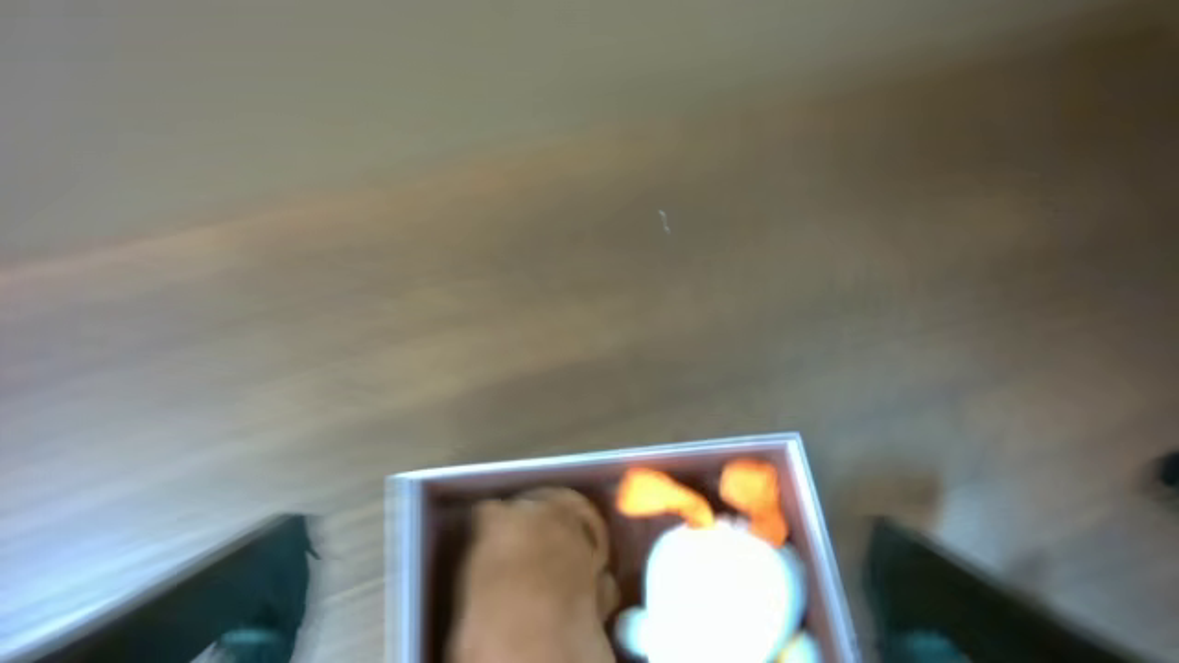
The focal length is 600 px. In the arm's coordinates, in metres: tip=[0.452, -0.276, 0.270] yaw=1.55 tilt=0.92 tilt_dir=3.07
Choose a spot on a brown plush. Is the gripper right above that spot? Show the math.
Brown plush: pixel (538, 590)
Spot straight below the gripper: (561, 601)
Gap right in the picture ≈ -0.011 m
Gap up in the picture ≈ 0.004 m
Picture right, in the arm's axes = (cos(yaw), sin(yaw)) = (cos(1.55), sin(1.55)) = (0.021, 1.000)
Picture up, in the arm's axes = (-sin(yaw), cos(yaw)) = (-1.000, 0.021)
Move = gap right × picture right + gap up × picture up = -0.011 × (0.021, 1.000) + 0.004 × (-1.000, 0.021) = (-0.004, -0.011) m
New position = tip + move = (0.452, -0.276) + (-0.004, -0.011) = (0.448, -0.287) m
Length of the move = √((-0.004)² + (-0.011)²) = 0.012 m
Lined up (within 0.02 m)? 0.012 < 0.02, so yes
